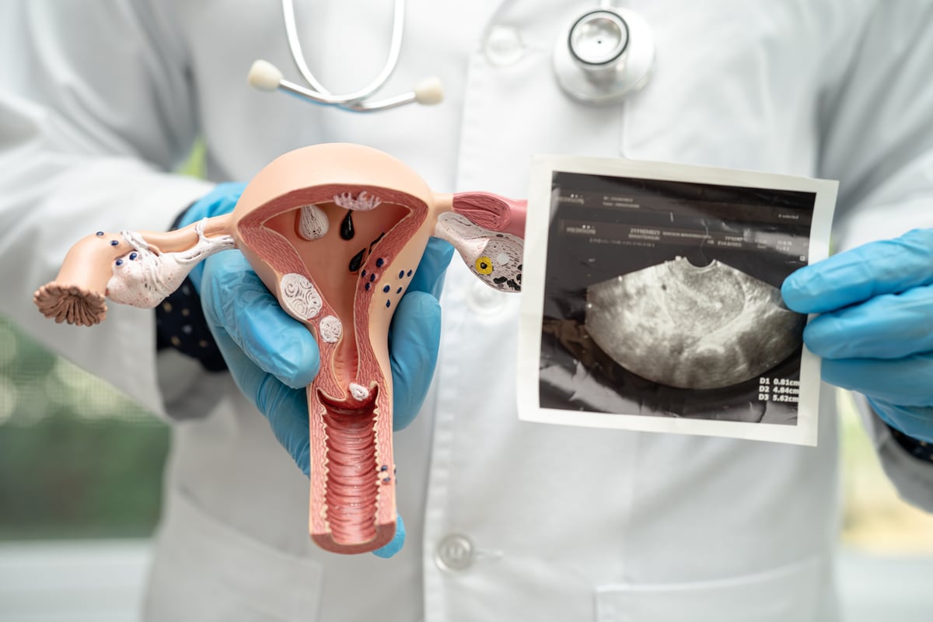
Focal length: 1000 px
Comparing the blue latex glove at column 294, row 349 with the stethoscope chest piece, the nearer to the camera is the blue latex glove.
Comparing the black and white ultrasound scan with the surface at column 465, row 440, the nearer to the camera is the black and white ultrasound scan.
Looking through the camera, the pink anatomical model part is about 373mm away.
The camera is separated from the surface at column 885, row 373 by 374mm.
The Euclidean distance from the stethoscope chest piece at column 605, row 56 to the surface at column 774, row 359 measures 137mm.
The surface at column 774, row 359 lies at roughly 370mm from the camera.
